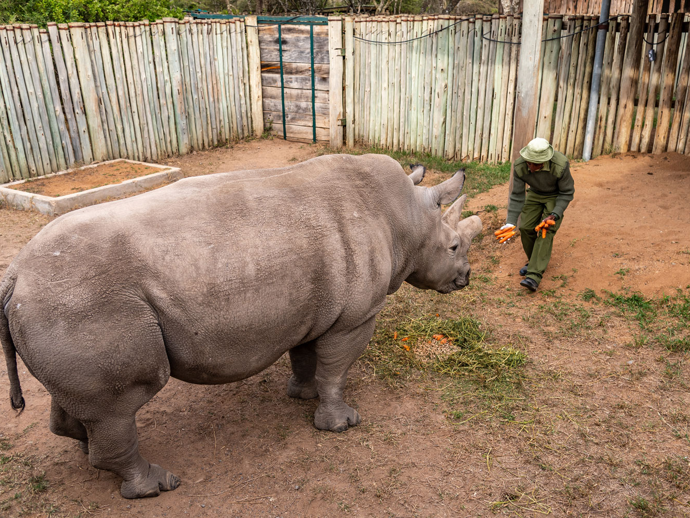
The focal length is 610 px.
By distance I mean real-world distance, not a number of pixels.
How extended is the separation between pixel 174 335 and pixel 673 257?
5.99 metres

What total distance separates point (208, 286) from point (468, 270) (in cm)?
252

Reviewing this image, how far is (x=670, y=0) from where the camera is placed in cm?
1467

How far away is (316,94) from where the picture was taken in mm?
13218

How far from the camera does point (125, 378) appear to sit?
11.5ft

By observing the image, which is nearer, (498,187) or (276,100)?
(498,187)

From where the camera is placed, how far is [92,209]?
380 cm

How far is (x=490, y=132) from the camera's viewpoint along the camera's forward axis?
11.1 metres

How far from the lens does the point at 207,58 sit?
1265cm

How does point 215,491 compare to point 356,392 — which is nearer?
point 215,491

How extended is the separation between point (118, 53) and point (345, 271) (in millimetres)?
9050

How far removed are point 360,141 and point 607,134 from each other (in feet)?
16.1

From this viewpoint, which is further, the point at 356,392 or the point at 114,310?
the point at 356,392

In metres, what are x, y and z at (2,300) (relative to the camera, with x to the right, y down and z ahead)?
(-1.94, 0.24, 3.51)

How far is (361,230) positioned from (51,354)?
2.06 metres

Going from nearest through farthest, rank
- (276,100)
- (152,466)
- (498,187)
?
(152,466), (498,187), (276,100)

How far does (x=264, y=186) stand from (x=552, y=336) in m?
3.57

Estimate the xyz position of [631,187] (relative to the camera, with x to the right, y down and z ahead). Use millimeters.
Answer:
(4295, -1075, 9091)

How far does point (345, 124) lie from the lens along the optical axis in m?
12.9

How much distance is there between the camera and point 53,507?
4.02 m

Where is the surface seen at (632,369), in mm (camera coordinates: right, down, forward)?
(2605, 1002, 5494)

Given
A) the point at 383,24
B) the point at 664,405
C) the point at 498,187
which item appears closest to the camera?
the point at 664,405

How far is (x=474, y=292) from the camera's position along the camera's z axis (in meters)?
7.19
